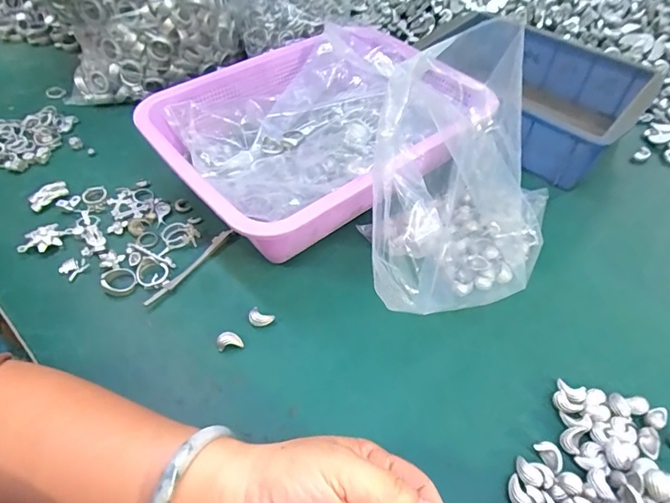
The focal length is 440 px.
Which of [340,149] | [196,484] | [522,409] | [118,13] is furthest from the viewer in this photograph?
[118,13]

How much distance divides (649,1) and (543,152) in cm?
31.4

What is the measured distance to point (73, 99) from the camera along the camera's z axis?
54.3cm

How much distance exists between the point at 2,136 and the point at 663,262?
2.265 ft

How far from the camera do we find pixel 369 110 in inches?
17.78

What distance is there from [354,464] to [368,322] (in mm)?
153

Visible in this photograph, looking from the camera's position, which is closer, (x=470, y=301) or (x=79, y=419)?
(x=79, y=419)

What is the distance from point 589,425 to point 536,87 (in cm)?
43.9

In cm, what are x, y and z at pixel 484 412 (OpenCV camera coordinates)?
(10.7, 11.5, 31.6)

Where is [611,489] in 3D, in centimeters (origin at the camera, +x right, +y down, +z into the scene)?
(17.4, 14.9, 27.7)

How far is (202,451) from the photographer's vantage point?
0.24 metres

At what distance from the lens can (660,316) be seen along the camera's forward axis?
1.240 ft

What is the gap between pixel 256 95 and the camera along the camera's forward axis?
0.48 meters

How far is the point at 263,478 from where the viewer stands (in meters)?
0.22

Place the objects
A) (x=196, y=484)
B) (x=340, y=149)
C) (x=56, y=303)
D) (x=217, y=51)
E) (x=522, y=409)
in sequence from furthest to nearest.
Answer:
1. (x=217, y=51)
2. (x=340, y=149)
3. (x=56, y=303)
4. (x=522, y=409)
5. (x=196, y=484)

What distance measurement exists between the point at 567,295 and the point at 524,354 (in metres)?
0.08

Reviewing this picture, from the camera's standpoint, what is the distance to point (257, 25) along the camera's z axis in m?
0.55

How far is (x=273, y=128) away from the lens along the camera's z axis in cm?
46.3

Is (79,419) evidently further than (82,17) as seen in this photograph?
No

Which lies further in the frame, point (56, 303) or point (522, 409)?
point (56, 303)

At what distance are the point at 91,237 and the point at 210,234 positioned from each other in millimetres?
105

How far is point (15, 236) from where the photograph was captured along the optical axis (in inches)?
15.62

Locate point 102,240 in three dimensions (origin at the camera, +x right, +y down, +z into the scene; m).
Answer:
(-0.210, -0.010, 0.400)
